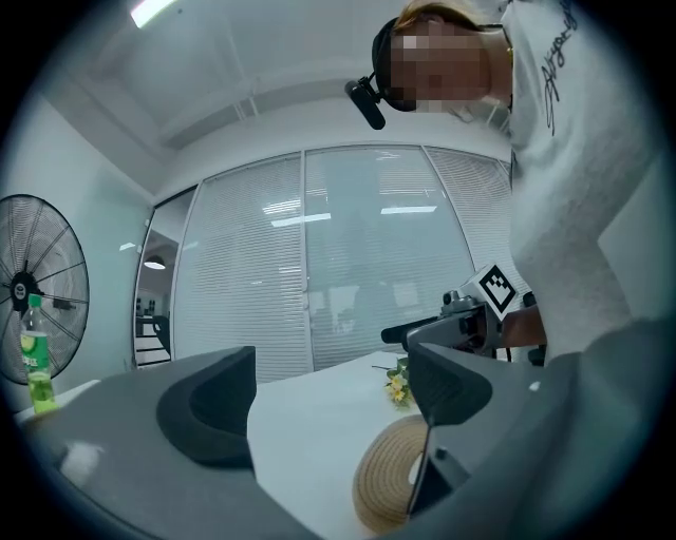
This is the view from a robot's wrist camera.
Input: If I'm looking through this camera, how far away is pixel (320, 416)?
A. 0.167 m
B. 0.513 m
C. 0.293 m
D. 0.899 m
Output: C.
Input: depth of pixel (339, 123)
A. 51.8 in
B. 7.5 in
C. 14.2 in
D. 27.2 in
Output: A.
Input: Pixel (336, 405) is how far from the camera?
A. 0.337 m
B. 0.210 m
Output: A.
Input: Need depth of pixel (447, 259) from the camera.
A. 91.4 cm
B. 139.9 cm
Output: A.
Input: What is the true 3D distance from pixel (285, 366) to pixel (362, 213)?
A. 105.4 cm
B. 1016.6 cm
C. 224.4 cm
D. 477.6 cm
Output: A.
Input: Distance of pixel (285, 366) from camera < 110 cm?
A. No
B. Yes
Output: B.
